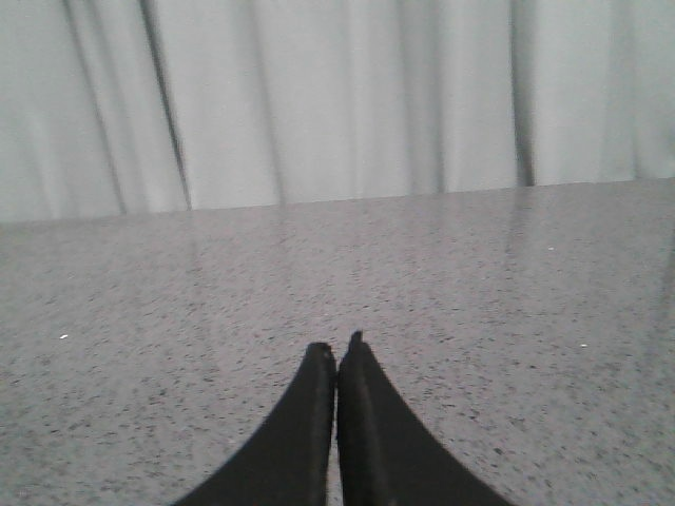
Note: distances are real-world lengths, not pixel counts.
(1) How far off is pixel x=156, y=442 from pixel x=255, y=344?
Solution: 89 mm
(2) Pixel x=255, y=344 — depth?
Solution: 322 mm
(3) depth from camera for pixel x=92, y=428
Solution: 256 mm
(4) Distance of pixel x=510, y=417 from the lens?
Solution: 251 mm
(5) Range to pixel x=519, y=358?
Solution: 298 mm
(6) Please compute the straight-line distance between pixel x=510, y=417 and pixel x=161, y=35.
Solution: 468 mm
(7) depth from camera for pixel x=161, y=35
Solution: 519 mm
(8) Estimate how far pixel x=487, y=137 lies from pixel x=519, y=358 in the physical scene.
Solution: 366 mm
